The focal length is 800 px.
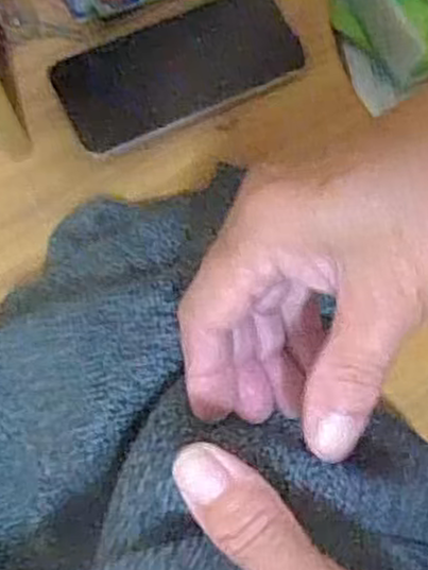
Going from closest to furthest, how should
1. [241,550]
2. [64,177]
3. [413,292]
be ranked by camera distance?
1. [241,550]
2. [413,292]
3. [64,177]

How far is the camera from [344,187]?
0.239m

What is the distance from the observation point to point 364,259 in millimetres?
242

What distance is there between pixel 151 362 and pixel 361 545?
10.5 centimetres

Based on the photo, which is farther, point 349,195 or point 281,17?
point 281,17

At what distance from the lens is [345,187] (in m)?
0.239

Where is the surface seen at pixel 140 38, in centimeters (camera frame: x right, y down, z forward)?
(-4.9, -16.6, 55.1)

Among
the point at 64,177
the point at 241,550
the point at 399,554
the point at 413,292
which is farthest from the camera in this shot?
the point at 64,177

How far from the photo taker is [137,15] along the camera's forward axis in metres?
0.550

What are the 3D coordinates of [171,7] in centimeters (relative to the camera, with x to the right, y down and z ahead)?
(-2.8, -18.6, 55.0)

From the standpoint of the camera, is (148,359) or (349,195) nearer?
(349,195)

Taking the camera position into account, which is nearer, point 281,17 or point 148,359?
point 148,359

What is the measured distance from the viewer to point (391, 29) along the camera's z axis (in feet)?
1.965

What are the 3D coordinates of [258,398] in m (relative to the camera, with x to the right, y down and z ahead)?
(0.017, 0.043, 0.296)

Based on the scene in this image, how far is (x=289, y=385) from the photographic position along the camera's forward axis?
302 millimetres

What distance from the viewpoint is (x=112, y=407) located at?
30.7 cm

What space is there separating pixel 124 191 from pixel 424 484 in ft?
0.915

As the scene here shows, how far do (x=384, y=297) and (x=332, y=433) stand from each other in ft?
0.153

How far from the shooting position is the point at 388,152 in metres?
0.242

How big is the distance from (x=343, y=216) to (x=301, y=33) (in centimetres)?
33.5

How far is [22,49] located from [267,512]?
1.386 ft

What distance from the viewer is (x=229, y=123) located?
0.529m

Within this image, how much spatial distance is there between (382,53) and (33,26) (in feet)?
0.862
